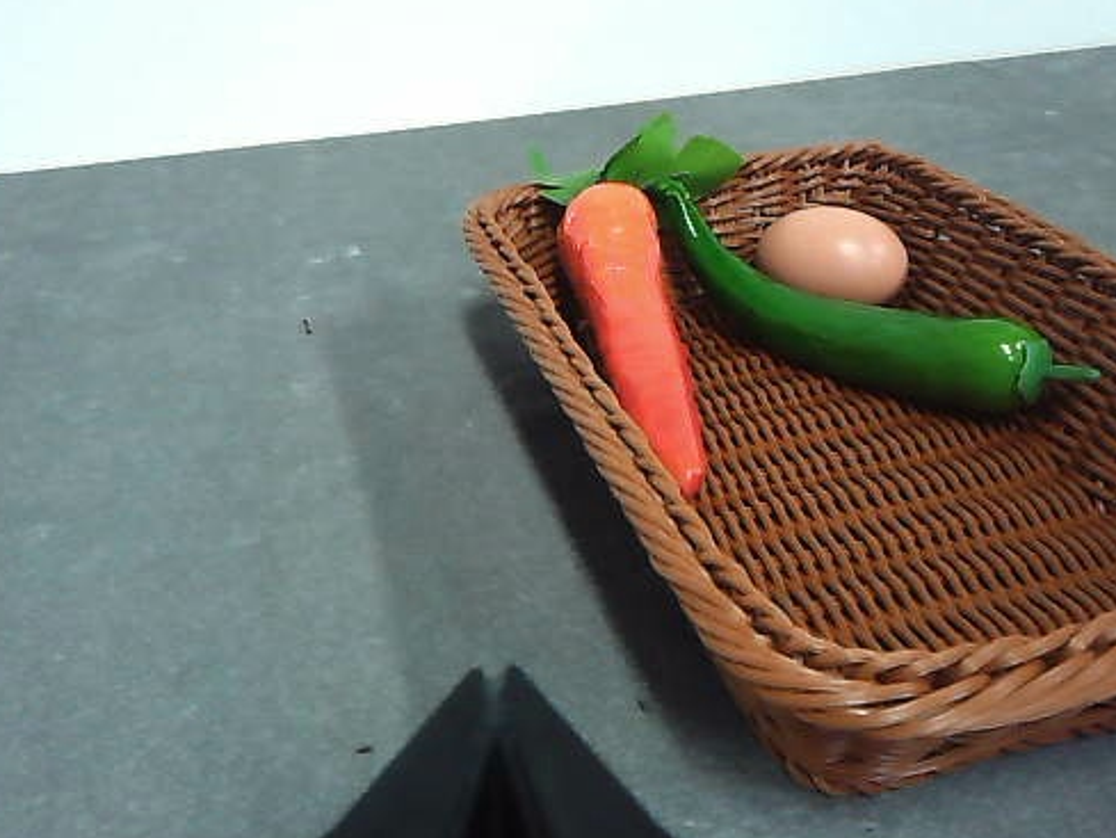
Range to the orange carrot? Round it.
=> 0.38 m
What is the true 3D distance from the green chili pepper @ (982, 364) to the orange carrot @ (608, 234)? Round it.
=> 0.13 m
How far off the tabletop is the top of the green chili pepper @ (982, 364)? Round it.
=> 0.06 m
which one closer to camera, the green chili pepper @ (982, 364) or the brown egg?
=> the green chili pepper
